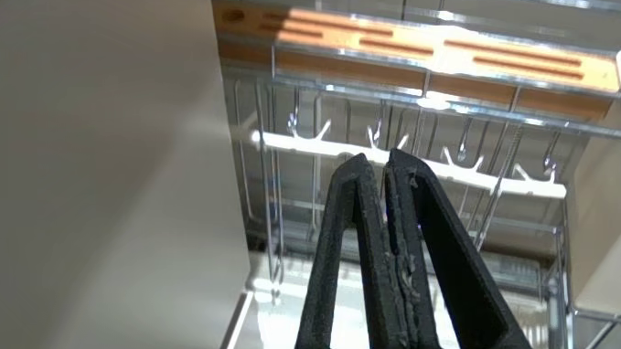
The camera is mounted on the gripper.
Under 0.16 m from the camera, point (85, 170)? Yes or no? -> no
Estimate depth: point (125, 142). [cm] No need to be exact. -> 26 cm
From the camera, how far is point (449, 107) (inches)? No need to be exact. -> 19 in
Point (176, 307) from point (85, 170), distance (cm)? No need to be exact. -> 14 cm
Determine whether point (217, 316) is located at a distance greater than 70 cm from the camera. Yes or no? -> no
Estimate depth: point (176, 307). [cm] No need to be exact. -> 34 cm
